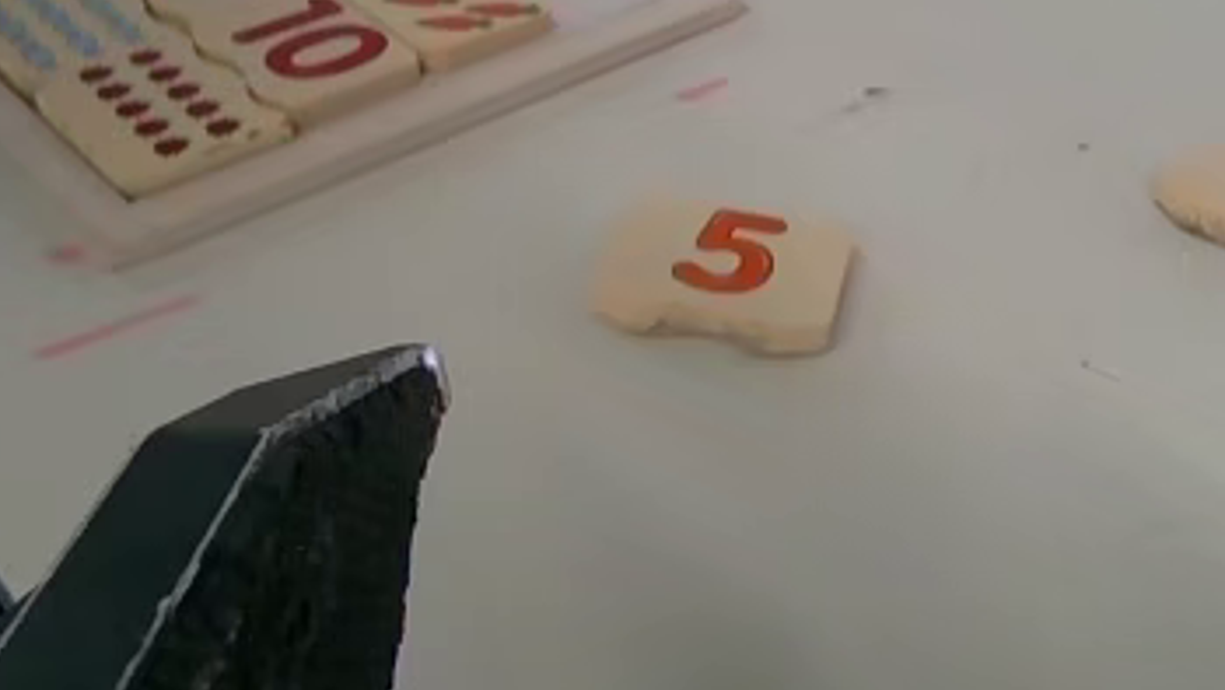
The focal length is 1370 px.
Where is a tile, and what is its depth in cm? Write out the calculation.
Pixel: (687, 267)
Edges: (605, 257), (840, 294)
Apparent size = sqrt((840 - 605)^2 + (294 - 257)^2) = 238 px
True size ≈ 3.7 cm
Distance = focal length * true size / apparent size = 1370 * 3.7 / 238 = 21.3 cm
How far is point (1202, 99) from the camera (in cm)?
26.1
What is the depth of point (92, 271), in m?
0.199
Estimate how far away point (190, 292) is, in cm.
19.8
